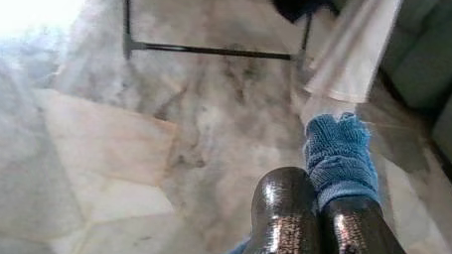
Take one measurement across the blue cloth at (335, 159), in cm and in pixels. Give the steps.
True size ≈ 1.5 cm
Edges: (306, 164), (370, 155)
Size in pixels = sqrt((370 - 306)^2 + (164 - 155)^2) = 65 px
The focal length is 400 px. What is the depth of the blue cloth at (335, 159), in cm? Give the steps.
Distance = focal length * true size / size in pixels = 400 * 1.5 / 65 = 9.2 cm
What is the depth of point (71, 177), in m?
0.831
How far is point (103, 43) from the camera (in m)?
1.106
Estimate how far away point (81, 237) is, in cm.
76.7
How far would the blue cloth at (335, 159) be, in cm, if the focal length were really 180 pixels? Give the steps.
Distance = focal length * true size / size in pixels = 180 * 1.5 / 65 = 4.2 cm
